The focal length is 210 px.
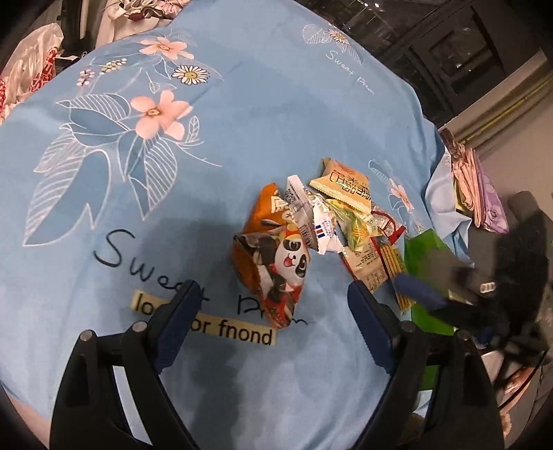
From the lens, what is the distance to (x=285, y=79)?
1.321 ft

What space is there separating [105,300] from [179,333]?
0.068 m

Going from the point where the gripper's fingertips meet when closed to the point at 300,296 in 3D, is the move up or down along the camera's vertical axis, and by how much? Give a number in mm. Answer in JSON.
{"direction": "down", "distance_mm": 28}

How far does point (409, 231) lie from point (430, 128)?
1.477 ft

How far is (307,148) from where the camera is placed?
30.4 cm

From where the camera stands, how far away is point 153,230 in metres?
0.137

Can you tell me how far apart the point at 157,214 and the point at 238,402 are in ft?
0.500

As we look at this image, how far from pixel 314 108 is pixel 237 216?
348 mm

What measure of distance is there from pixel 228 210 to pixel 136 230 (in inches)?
3.25

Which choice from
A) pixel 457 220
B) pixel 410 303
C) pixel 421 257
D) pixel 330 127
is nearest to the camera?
pixel 410 303

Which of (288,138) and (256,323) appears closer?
(256,323)

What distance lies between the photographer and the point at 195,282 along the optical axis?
103 millimetres

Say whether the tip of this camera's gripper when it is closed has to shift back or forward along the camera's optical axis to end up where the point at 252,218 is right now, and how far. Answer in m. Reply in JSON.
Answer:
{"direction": "forward", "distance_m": 0.044}

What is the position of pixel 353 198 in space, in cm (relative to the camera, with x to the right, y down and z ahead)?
(9.7, -3.6, 25.5)

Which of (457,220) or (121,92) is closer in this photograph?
(121,92)

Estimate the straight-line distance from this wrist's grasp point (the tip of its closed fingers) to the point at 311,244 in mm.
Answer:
58

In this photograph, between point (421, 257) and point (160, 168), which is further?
point (421, 257)

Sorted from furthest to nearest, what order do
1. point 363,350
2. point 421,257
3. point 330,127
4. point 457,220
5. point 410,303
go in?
point 457,220 → point 330,127 → point 421,257 → point 410,303 → point 363,350

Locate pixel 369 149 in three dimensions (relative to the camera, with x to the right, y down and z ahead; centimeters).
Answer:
(23.5, -19.8, 47.9)

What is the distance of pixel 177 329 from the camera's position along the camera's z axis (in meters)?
0.078

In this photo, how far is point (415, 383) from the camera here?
0.133 ft

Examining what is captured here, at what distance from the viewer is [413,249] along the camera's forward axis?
32.7cm

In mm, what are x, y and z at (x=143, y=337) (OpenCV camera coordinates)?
(-51, 43, 62)

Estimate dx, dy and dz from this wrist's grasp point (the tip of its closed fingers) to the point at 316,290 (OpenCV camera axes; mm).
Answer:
(38, 27, 67)

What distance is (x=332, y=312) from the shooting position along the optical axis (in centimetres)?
19.5

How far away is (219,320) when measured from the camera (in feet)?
0.446

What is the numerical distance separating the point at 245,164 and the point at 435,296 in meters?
0.232
